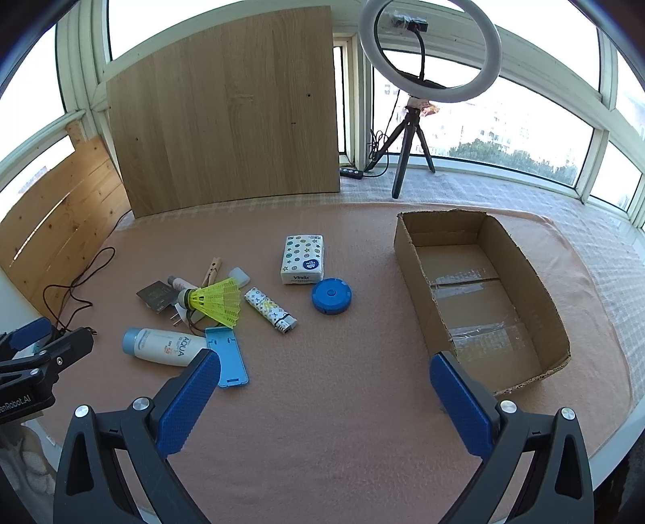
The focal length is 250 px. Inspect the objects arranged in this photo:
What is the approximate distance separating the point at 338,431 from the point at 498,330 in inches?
9.16

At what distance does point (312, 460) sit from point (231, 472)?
0.086 meters

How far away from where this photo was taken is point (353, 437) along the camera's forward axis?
8.17 inches

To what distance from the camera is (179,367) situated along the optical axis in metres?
0.262

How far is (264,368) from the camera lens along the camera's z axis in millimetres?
262

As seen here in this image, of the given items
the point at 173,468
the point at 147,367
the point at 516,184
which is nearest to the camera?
the point at 173,468

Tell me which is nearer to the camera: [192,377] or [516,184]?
[192,377]

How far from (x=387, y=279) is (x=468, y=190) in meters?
0.377

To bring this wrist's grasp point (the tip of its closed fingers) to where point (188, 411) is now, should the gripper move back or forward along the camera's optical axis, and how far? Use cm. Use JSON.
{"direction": "back", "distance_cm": 5.7}

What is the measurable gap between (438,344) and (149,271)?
472mm

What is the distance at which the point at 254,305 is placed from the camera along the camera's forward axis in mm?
309

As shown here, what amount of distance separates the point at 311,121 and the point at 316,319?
363 millimetres

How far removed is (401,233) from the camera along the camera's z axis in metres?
0.316

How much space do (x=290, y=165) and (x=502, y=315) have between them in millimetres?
457

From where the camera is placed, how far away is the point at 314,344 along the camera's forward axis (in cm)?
27.9

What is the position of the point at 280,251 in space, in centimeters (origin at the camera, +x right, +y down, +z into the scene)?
(-6.7, -4.4, 38.4)

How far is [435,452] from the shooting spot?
18.5cm

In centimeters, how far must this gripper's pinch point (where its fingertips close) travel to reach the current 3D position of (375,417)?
14.6

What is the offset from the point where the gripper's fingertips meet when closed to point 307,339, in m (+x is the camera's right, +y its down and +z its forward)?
(-0.020, 0.033, 0.155)

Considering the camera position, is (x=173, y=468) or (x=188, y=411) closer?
(x=188, y=411)

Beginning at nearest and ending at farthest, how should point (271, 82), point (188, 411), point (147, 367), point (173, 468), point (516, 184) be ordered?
point (188, 411)
point (173, 468)
point (147, 367)
point (271, 82)
point (516, 184)

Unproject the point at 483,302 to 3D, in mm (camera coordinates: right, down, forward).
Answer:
(220, 32, 291)

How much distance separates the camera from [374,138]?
48.3cm

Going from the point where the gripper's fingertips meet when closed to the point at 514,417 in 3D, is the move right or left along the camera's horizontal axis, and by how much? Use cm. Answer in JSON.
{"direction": "right", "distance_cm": 6.0}

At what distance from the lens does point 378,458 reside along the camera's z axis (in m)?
0.191

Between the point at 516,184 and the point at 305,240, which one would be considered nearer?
the point at 305,240

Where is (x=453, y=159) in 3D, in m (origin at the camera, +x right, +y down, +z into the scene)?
(0.367, -0.340, 0.575)
